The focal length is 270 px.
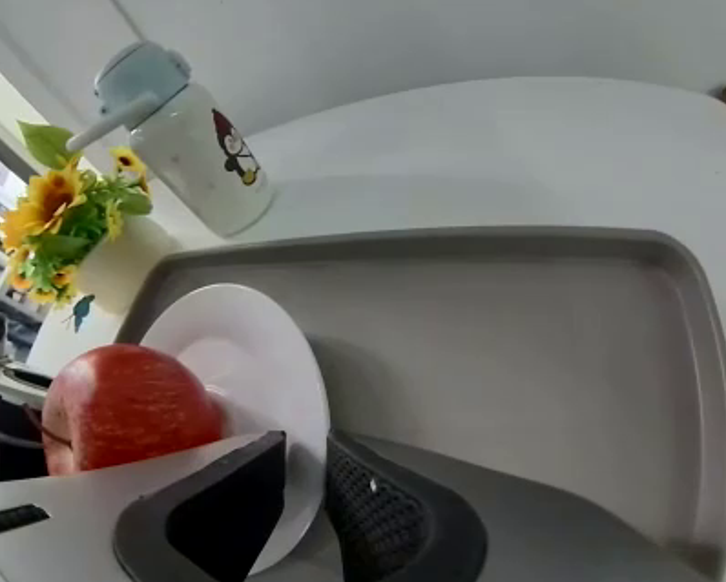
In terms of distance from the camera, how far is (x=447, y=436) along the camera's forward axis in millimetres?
107

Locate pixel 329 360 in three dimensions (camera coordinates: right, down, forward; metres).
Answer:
(-0.017, 0.036, 0.139)

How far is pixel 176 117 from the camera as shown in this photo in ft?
0.510

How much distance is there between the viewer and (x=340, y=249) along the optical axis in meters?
0.165

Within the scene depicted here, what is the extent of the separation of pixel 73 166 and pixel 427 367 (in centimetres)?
33.0

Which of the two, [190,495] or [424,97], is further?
[424,97]

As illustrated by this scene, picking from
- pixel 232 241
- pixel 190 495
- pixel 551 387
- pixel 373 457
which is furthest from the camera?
pixel 232 241

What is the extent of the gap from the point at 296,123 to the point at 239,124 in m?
0.187

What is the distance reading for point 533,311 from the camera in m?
0.123

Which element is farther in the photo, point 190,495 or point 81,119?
point 81,119

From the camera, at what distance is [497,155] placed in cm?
20.7

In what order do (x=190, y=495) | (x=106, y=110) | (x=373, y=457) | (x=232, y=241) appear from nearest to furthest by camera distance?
(x=190, y=495), (x=373, y=457), (x=106, y=110), (x=232, y=241)

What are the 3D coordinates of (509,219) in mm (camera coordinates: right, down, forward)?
(95, -45, 172)

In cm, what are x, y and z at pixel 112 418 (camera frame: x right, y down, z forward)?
(-10.1, 5.4, 7.8)

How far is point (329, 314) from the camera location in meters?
0.152

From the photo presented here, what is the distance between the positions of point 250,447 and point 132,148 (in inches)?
9.46

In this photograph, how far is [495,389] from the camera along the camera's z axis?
0.112 metres

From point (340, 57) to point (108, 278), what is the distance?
463mm

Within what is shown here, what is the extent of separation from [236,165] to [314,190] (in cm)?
7.5

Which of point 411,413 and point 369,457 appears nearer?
point 369,457

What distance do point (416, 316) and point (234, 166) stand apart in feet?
0.626

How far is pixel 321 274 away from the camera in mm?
167

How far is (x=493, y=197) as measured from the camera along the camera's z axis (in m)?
0.185
